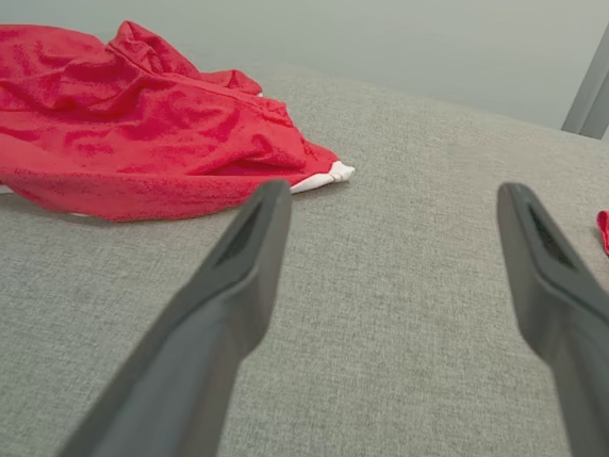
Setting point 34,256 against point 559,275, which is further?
point 34,256

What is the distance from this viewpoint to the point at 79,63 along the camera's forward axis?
324mm

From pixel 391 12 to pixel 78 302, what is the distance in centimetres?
63.5

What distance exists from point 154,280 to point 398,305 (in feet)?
0.376

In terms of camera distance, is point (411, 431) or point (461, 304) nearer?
point (411, 431)

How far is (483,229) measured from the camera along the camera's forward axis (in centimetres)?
30.9

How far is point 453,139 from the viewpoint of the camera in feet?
1.314

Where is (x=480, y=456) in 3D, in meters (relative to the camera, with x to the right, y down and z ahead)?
(0.070, 0.090, 0.208)

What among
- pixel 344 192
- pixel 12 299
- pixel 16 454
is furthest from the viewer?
pixel 344 192

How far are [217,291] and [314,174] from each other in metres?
0.233

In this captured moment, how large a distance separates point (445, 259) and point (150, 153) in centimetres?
17.5

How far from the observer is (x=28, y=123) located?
0.323 metres

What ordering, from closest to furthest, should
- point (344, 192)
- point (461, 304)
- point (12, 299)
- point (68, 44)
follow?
1. point (12, 299)
2. point (461, 304)
3. point (344, 192)
4. point (68, 44)

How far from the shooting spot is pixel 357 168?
1.123 ft

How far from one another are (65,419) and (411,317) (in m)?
0.146

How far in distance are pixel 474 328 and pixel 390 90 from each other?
280mm

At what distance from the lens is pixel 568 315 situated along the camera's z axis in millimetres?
73

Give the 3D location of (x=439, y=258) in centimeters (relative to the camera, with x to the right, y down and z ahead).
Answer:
(7.5, 1.6, 28.4)

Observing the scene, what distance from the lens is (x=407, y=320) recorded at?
250 mm

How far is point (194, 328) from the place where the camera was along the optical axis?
0.246ft

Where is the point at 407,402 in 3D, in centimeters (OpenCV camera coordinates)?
(4.3, 7.2, 22.1)

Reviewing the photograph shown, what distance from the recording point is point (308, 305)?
0.821ft

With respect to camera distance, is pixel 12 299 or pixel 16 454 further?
pixel 12 299
